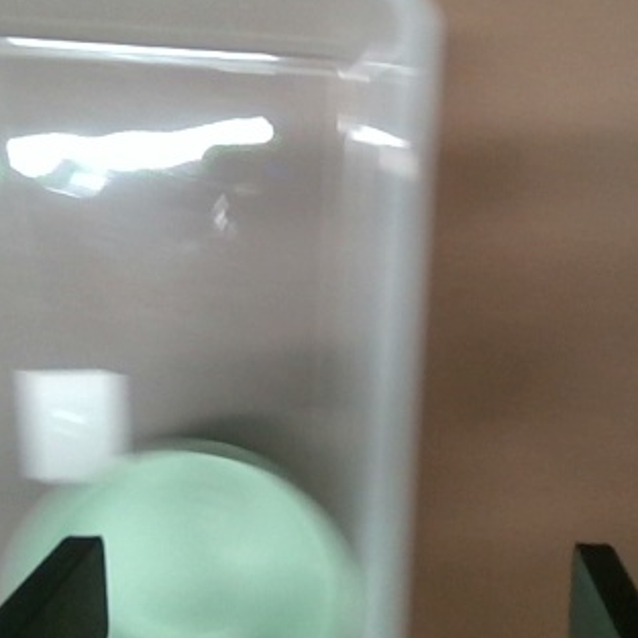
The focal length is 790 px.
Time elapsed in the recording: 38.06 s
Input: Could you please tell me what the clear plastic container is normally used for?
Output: Storing or holding items
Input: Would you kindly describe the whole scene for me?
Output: A clear plastic container sits on a brown surface, with a bright light reflection near its top. A round, pale green dish-like object and a small white patch are seen at the lower left. Two dark gripper fingers show at the bottom corners, and the picture is rather blurry.
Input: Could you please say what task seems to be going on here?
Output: The gripper seems to be moving over a clear bin, perhaps to pick up or place an item.
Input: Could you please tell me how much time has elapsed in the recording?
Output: The elapsed time in the recording is 38.06 s.
Input: Judging by the image, how wide do you think the small white label at pixel column 70, row 418 is (centimetres)?
Output: 4.5
